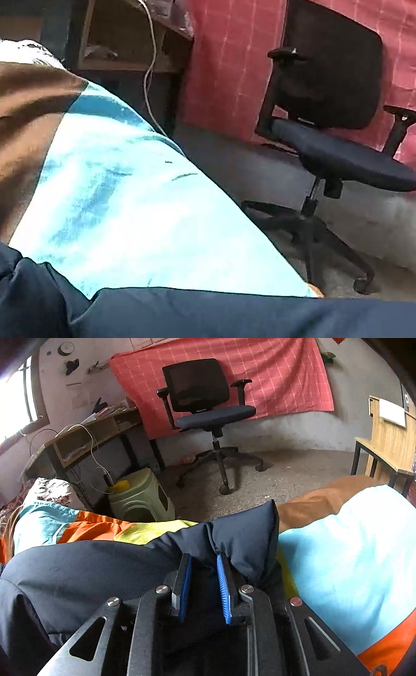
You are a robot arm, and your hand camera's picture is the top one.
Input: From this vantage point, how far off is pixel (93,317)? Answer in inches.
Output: 4.8 inches
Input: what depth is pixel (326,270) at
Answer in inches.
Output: 54.8 inches
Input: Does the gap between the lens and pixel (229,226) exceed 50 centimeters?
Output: no
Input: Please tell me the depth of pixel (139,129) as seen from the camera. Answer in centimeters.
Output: 25.6 centimeters
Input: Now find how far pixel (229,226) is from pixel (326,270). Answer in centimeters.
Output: 131.7 centimeters
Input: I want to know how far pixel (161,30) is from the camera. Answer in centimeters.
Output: 101.8 centimeters
